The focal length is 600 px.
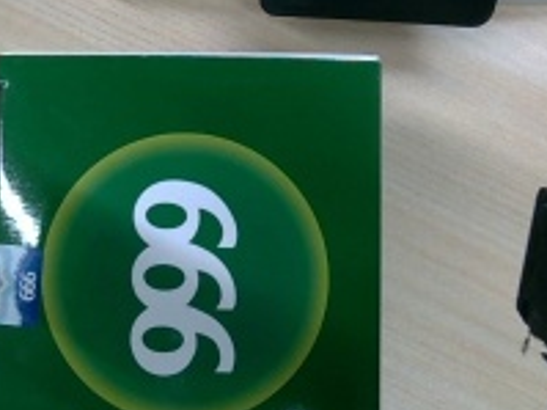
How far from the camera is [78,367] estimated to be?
0.359ft

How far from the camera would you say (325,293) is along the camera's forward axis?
4.51 inches

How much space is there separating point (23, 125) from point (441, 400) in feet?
0.494

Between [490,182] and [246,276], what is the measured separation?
4.47 inches

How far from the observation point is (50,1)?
0.598ft

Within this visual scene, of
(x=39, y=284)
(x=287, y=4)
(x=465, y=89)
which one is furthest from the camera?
(x=465, y=89)

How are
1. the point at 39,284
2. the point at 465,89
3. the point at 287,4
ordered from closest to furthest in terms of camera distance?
the point at 39,284, the point at 287,4, the point at 465,89

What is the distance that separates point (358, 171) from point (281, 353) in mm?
37

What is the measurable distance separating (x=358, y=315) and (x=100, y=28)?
0.125 meters

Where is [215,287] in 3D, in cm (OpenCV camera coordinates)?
(-1.1, 1.5, 11.2)

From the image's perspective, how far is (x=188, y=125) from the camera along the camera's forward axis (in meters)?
0.112

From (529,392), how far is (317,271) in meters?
0.118

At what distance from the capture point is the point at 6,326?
0.108 metres

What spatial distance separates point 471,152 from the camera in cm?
19.7

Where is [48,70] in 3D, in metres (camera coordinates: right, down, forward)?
(-0.043, -0.026, 0.109)

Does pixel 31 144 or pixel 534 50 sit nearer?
pixel 31 144

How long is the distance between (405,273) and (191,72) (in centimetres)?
11.0

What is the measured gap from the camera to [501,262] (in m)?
0.198

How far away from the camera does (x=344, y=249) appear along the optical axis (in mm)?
115

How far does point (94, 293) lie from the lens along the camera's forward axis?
0.360ft

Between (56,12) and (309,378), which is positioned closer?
(309,378)

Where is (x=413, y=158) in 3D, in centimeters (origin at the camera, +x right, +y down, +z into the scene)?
(4.3, -1.5, 19.5)

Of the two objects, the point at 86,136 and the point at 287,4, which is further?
the point at 287,4
